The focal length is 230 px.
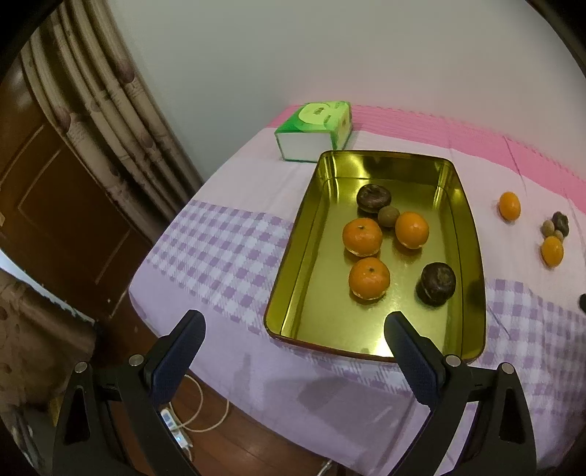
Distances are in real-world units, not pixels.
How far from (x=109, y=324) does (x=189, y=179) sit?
94.4 centimetres

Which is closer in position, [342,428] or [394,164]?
[342,428]

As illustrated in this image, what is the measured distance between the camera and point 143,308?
0.885 ft

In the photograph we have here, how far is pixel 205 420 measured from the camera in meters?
0.578

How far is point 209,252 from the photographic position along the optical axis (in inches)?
11.55

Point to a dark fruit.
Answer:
(560, 220)

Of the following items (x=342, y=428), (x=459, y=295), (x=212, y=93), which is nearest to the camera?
(x=342, y=428)

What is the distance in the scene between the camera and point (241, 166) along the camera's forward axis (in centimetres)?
39.8

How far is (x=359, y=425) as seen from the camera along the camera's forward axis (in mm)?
142

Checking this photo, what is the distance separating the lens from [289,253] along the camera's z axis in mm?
202

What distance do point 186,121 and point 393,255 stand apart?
95.4 cm

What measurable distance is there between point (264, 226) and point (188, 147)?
91.3cm

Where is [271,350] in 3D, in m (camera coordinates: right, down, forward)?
(-0.022, 0.098, 0.201)

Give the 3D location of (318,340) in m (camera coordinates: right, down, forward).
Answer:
(0.023, 0.085, 0.196)

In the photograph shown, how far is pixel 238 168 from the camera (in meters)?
0.398

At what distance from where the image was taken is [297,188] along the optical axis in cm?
31.9

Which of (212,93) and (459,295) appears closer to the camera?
(459,295)

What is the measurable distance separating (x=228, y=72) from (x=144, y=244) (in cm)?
99.1
